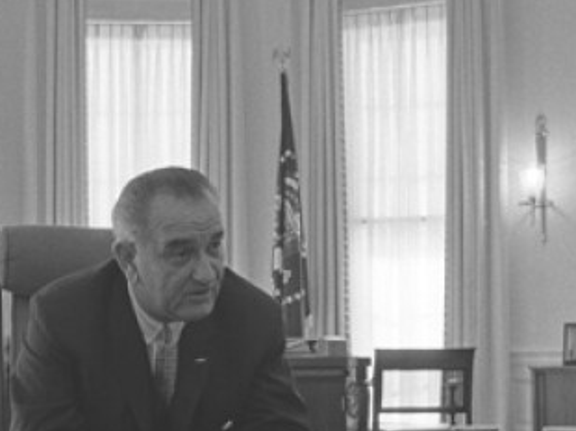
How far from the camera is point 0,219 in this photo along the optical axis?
804cm

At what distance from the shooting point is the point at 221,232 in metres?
2.64

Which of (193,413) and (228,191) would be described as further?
(228,191)

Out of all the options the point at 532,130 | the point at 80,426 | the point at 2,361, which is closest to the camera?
the point at 80,426

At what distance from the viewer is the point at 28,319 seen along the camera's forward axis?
3.07m

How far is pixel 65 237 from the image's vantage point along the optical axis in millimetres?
3214

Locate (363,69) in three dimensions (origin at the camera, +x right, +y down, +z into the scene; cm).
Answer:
(49, -95, 826)

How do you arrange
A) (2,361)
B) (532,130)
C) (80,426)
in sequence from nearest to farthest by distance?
(80,426), (2,361), (532,130)

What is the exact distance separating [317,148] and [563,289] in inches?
71.1

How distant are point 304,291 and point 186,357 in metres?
4.62

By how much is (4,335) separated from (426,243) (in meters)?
5.16

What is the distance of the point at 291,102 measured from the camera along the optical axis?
8.26m

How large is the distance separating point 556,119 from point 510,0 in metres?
0.83

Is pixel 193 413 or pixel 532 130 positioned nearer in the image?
pixel 193 413

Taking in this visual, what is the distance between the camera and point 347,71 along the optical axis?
826 cm

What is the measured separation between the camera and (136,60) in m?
8.37

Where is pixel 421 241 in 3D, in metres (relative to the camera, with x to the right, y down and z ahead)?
(0.85, 0.17, 8.09)

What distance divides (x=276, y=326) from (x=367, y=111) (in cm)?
556

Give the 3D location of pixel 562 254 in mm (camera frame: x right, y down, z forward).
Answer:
(1650, 242, 7638)

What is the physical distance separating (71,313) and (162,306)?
20 centimetres

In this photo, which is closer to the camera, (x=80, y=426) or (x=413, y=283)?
(x=80, y=426)

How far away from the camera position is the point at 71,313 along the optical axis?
2637 mm

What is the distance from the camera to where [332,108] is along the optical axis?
817 centimetres
